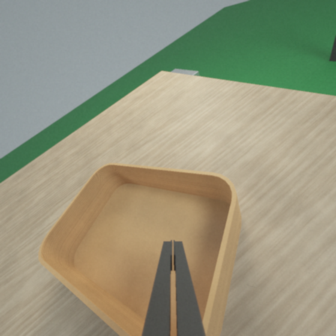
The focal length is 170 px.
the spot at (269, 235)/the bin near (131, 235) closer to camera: The spot at (269, 235).
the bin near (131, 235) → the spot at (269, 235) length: 6.9 in.
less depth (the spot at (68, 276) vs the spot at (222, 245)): The spot at (222, 245).
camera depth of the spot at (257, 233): 7.3 in.
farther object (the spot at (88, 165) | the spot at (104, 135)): The spot at (104, 135).
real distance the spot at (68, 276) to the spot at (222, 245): 7.0 in.
